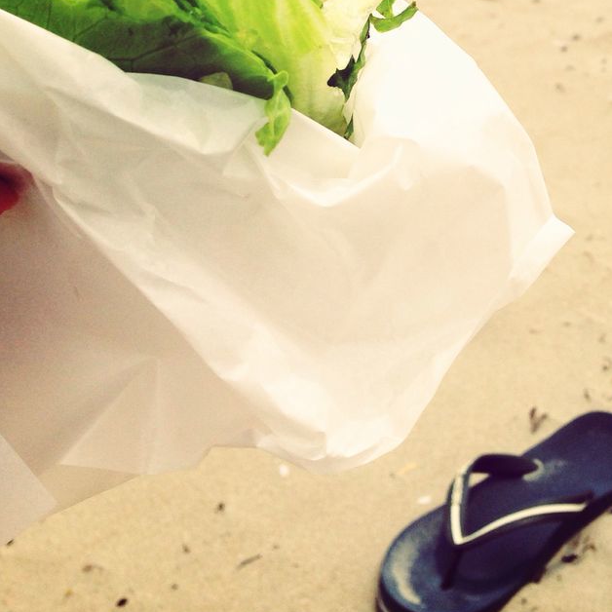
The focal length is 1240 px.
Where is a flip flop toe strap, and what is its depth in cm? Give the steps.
Location: (507, 519)
Edges: (445, 521), (590, 493)
Apparent span = sqrt((590 - 445)^2 + (521 - 493)^2) = 148 px
Real span ≈ 11.6 cm
Depth = focal length * real span / apparent span = 1240 * 11.6 / 148 = 97.2 cm
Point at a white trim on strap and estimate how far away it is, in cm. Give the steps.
Location: (499, 521)
Edges: (448, 517), (587, 507)
Apparent span = sqrt((587 - 448)^2 + (517 - 507)^2) = 139 px
Real span ≈ 10.9 cm
Depth = focal length * real span / apparent span = 1240 * 10.9 / 139 = 97.2 cm
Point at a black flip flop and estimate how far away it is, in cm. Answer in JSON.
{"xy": [507, 524], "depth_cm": 95.4}
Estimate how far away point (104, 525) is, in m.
1.02
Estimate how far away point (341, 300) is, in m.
0.66
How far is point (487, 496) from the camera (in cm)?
102.6
